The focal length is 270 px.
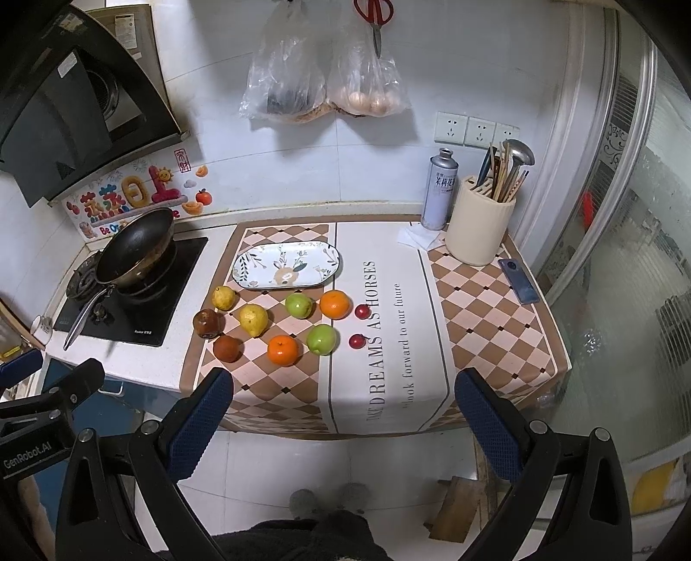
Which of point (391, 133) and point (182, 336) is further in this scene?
point (391, 133)

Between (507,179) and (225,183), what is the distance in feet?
2.582

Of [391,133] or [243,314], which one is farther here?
[391,133]

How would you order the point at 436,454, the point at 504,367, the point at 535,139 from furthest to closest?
the point at 436,454 > the point at 535,139 > the point at 504,367

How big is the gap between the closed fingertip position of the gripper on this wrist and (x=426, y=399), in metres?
0.410

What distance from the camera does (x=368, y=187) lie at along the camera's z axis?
2.480 feet

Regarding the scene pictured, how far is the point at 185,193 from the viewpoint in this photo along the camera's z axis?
0.732 m

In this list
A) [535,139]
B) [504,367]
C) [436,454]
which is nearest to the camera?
[504,367]

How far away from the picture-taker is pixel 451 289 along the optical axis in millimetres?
618

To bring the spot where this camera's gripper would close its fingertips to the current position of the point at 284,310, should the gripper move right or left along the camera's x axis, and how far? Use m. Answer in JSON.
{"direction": "left", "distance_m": 0.137}

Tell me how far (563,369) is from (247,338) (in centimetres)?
74.1

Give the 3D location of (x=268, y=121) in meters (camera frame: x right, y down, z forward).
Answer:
(-0.197, -0.455, 0.579)

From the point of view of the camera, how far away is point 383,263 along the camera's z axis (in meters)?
0.682

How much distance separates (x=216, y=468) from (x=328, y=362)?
1050 mm

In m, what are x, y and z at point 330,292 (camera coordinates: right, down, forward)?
(-0.029, -0.002, 0.571)

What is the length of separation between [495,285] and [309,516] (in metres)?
1.079

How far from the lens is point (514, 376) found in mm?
464

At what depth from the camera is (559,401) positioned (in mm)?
735

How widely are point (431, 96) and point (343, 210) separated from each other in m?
0.438

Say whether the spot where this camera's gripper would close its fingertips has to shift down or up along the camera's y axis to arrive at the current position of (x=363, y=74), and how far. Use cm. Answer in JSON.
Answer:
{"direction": "up", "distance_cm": 49.2}

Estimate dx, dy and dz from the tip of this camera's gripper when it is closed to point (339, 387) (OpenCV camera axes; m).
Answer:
(-0.009, 0.140, 0.354)

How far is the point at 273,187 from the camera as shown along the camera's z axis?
751mm

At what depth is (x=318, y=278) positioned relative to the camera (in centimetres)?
64.5

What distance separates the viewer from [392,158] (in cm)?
67.5

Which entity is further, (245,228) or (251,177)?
(245,228)

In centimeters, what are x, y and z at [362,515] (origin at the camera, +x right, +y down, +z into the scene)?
(7.9, 94.9, 85.0)

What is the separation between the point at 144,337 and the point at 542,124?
1.281 meters
